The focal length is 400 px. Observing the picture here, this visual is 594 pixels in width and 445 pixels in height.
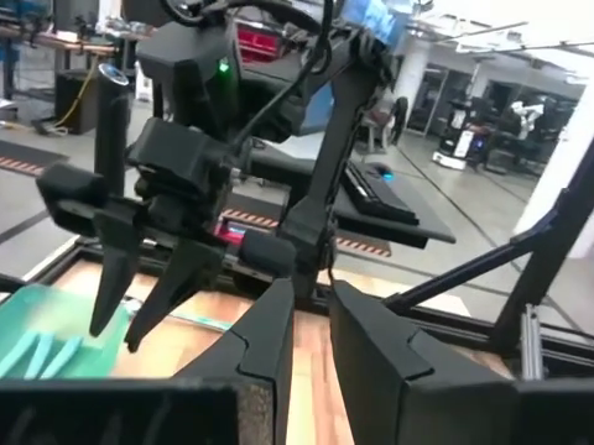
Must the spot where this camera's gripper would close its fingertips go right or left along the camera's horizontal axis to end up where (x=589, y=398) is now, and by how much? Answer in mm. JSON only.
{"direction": "right", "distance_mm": 22}

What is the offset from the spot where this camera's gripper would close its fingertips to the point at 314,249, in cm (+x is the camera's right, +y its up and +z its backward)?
(2.2, -2.1, -50.7)

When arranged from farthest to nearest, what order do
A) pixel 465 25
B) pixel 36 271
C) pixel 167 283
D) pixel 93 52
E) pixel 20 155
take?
pixel 465 25, pixel 93 52, pixel 20 155, pixel 36 271, pixel 167 283

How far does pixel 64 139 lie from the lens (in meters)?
3.700

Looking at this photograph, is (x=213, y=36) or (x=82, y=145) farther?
(x=82, y=145)

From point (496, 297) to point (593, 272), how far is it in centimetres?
164.0

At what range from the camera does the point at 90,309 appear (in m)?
0.462

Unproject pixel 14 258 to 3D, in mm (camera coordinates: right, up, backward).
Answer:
(-1425, -184, -1928)

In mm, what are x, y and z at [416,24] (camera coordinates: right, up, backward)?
(1549, 2590, -5309)

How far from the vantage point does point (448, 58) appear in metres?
5.372

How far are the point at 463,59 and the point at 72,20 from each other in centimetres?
479.4

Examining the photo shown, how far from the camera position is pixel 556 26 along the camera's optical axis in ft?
15.681

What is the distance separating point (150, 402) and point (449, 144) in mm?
6204

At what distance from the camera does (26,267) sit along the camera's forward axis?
188.2 cm

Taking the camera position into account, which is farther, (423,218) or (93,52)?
(93,52)

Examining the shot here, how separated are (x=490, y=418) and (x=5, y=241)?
254.8cm

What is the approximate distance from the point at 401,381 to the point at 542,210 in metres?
4.755

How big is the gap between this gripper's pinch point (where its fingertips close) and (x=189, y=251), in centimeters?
17.2

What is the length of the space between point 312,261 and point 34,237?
210.7 centimetres

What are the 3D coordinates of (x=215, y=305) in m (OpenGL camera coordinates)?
(-0.126, -0.129, -0.614)

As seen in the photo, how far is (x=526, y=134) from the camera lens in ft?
17.875

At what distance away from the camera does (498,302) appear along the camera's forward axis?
287.3 centimetres

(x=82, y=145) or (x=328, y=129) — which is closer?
(x=328, y=129)

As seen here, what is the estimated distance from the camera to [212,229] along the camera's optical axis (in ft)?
0.968

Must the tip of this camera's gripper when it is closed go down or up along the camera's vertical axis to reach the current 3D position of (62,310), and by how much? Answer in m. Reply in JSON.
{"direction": "down", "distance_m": 0.086}

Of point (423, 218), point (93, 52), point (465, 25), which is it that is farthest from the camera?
point (465, 25)

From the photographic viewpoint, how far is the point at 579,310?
119.24 inches
